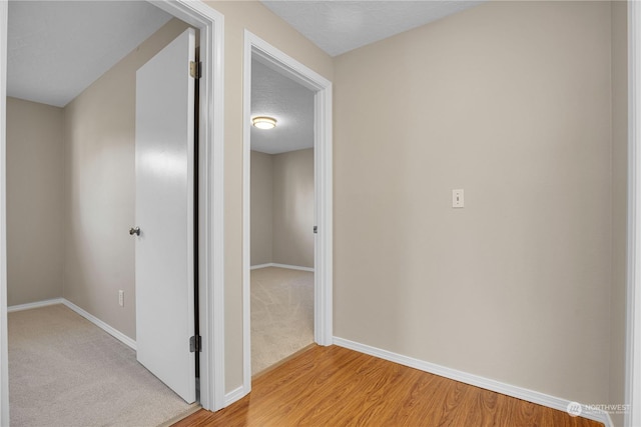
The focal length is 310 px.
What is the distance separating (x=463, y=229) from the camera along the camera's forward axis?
6.43 feet

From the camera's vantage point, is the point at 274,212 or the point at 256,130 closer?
the point at 256,130

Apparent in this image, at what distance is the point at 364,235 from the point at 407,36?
1485 mm

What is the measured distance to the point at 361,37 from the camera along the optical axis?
228cm

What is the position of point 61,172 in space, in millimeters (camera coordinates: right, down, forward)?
(-3159, -501, 3727)

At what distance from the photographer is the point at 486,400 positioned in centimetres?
175

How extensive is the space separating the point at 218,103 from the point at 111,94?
1775mm

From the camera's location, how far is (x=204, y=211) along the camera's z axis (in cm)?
167

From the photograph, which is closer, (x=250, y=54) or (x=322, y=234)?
(x=250, y=54)

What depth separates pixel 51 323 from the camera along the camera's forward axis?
2.99 metres

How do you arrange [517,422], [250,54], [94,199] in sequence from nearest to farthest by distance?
[517,422]
[250,54]
[94,199]

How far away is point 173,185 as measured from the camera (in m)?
1.78

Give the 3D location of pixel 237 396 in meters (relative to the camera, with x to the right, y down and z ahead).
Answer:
(-0.47, 1.05, 1.75)

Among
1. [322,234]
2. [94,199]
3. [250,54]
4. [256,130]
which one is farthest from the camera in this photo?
[256,130]

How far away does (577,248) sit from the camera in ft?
5.33

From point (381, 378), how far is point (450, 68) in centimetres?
209

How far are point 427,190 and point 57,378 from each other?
8.93ft

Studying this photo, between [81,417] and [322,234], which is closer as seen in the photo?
[81,417]

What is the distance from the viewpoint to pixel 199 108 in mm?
1721

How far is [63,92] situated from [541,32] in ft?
14.3

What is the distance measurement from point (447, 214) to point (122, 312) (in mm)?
2664

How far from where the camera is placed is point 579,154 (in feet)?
5.30

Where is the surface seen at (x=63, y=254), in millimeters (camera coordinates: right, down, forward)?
(-3117, 498, 3705)
